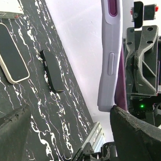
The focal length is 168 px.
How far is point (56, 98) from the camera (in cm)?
55.7
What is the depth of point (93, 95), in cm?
78.9
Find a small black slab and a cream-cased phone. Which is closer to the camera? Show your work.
Small black slab: pixel (52, 70), depth ≈ 57.5 cm
Cream-cased phone: pixel (6, 51), depth ≈ 39.8 cm
Depths: 39.8 < 57.5
Closer: cream-cased phone
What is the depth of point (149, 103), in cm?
32.7
